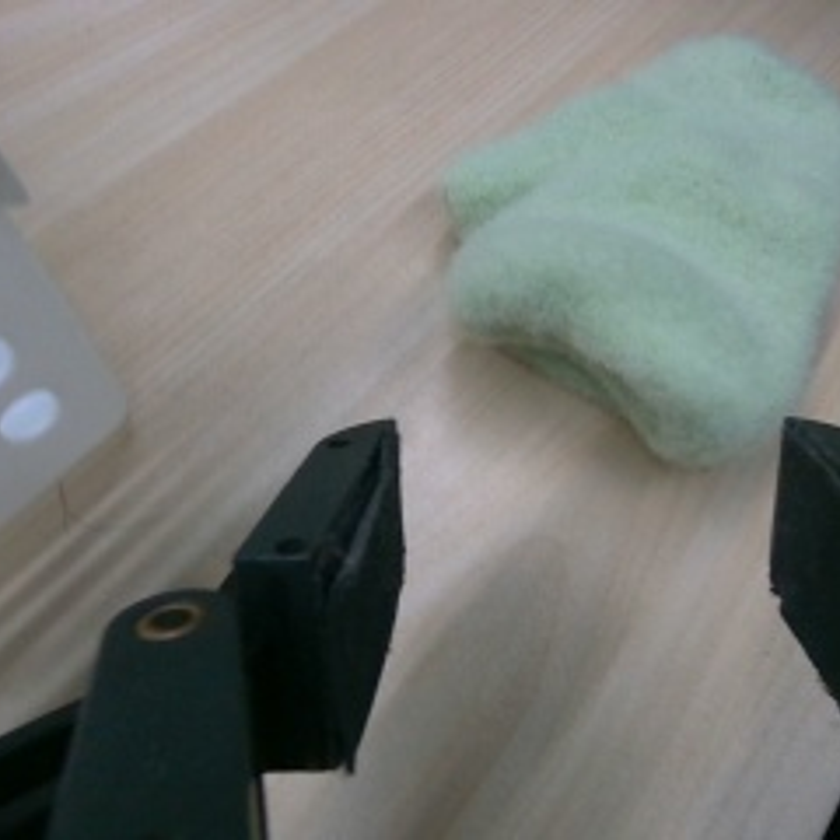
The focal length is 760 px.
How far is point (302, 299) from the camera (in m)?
0.159
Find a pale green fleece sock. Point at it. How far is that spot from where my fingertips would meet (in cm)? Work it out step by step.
Where the fingertips would meet: pixel (596, 470), depth ≈ 11.4 cm
Pale green fleece sock: pixel (659, 215), depth ≈ 15.2 cm
Forward = object depth − fingertip depth = 15.2 − 11.4 = 3.8 cm
Right of the fingertips ≈ 1.6 cm
Down from the fingertips ≈ -4.9 cm
Distance = √(forward² + right² + down²) = √(3.8² + 1.6² + (-4.9)²) = 6.4 cm
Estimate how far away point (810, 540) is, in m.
0.089
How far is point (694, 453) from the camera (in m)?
0.136
